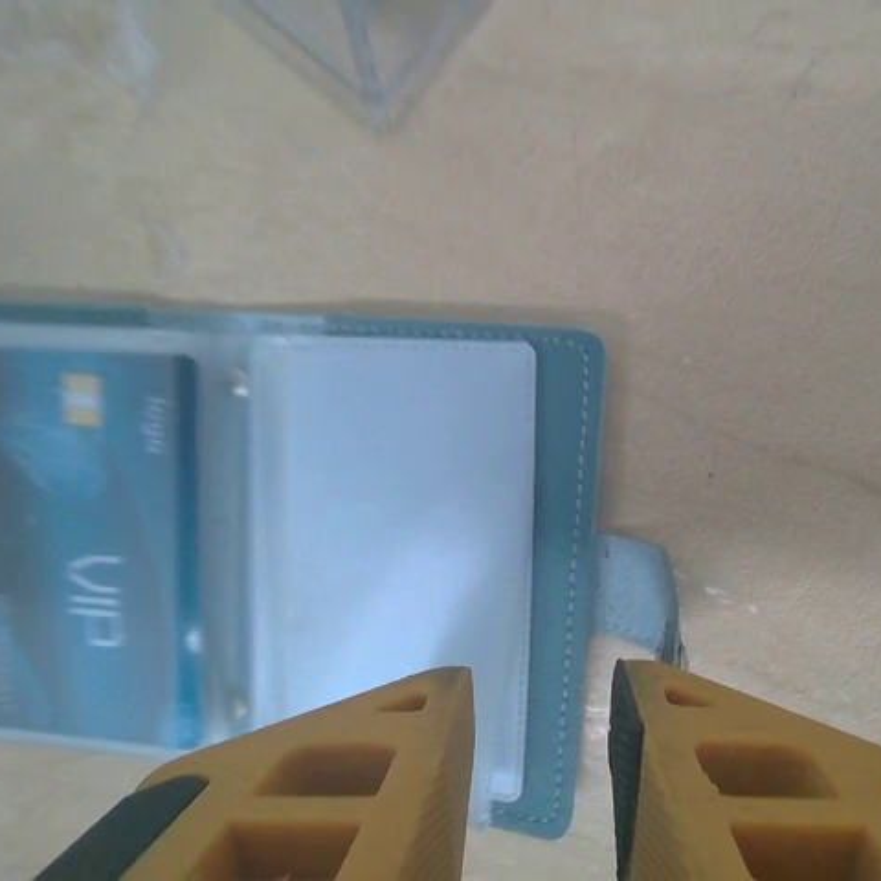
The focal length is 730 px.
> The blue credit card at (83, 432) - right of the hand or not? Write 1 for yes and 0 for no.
0
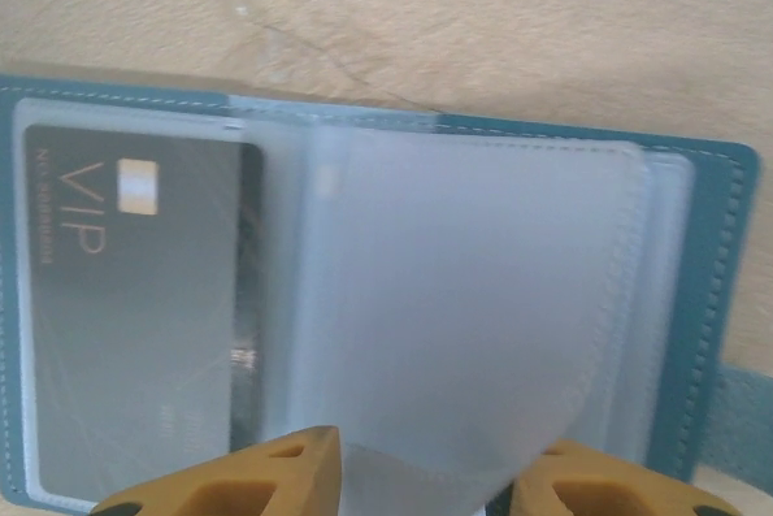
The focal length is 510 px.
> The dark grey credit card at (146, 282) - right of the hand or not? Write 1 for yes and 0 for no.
0
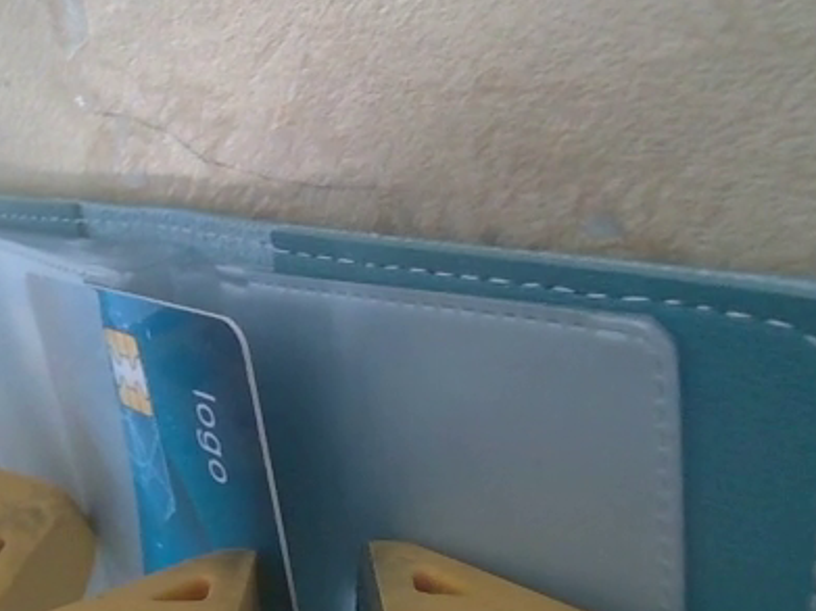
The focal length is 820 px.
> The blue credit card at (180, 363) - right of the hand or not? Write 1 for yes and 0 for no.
0
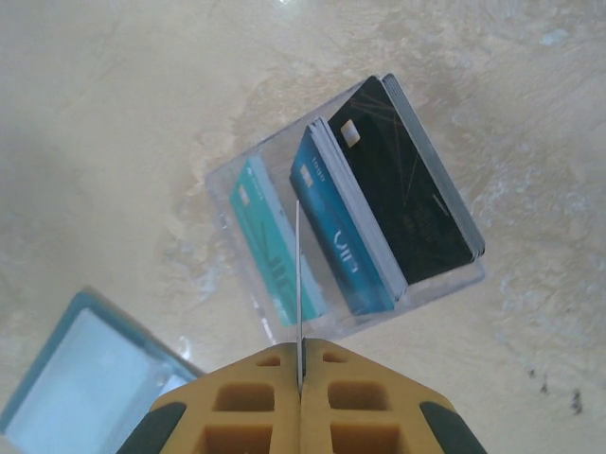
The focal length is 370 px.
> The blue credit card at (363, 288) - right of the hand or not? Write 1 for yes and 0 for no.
1
